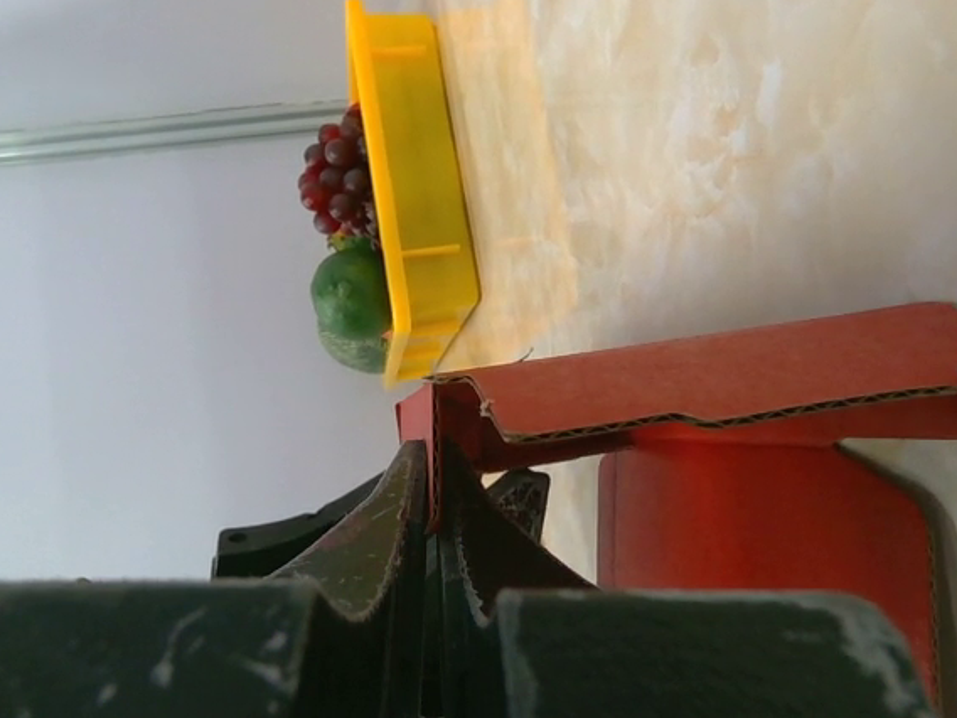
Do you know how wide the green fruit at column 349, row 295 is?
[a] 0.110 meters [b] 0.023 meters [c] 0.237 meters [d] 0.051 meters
d
